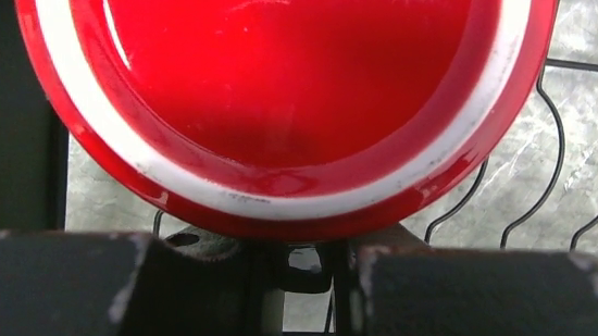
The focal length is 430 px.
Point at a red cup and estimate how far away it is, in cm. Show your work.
Pixel: (289, 40)
Opposite edges: (26, 44), (547, 44)
Apparent size = 547 - 26 = 521 px
Real size ~ 9.4 cm
Depth = focal length * real size / apparent size = 430 * 9.4 / 521 = 7.8 cm
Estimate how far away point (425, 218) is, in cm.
20.1
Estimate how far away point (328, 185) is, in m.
0.079
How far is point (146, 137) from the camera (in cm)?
7.8
